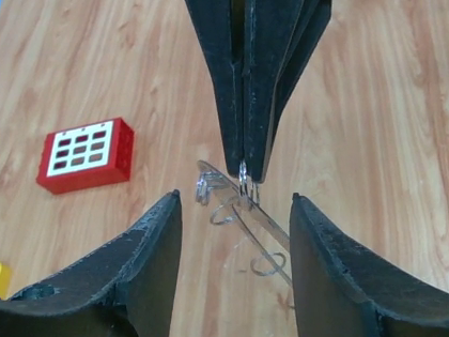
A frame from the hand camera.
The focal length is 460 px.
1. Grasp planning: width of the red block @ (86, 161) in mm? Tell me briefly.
The red block @ (86, 161) is roughly 67 mm across.
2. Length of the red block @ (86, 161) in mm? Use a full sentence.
The true length of the red block @ (86, 161), not its pixel size, is 102 mm.
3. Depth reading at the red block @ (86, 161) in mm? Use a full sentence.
The image puts the red block @ (86, 161) at a depth of 484 mm.
